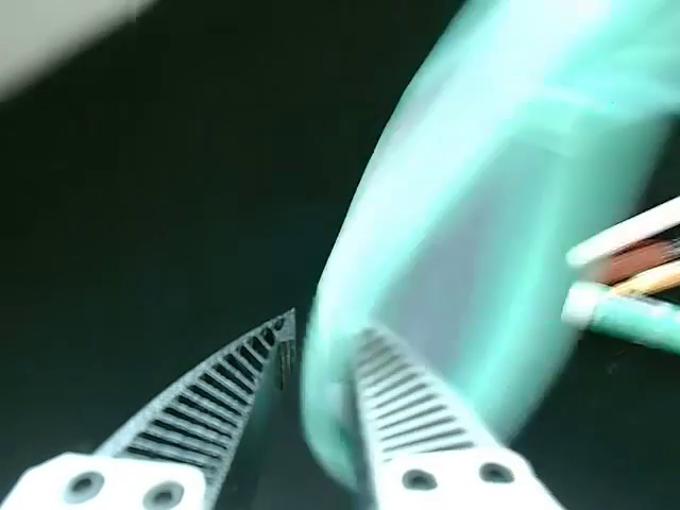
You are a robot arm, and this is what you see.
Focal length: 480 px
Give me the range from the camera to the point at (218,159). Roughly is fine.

31 centimeters

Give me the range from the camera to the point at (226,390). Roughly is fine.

10 centimeters

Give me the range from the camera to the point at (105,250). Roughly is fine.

32 centimeters

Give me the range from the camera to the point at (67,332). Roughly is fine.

31 centimeters

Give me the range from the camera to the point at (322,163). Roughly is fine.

29 centimeters

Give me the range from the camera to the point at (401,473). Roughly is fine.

7 centimeters

